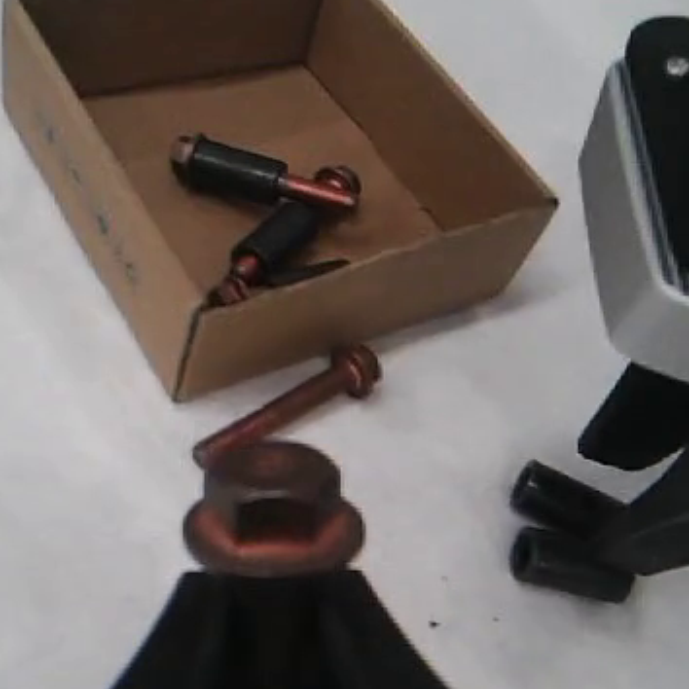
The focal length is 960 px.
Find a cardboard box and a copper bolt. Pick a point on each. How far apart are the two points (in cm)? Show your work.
Cardboard box: at (289, 65), depth ≈ 43.6 cm
Copper bolt: at (355, 372), depth ≈ 33.0 cm
Offset across the image ≈ 14.1 cm
Depth offset = 43.6 − 33.0 = 10.6 cm
Distance = √(offset across the image² + depth offset²) = √(14.1² + 10.6²) = 17.6 cm
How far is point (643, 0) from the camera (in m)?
0.543
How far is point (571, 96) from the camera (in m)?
0.477
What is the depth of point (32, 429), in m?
0.302
